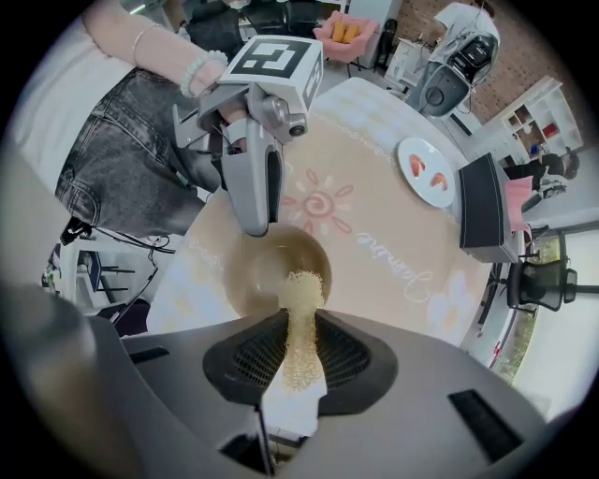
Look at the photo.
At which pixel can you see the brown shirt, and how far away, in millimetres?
Not in view.

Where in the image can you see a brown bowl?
(x=245, y=274)

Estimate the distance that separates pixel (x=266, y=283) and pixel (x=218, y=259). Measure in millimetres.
83

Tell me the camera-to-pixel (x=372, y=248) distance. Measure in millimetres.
200

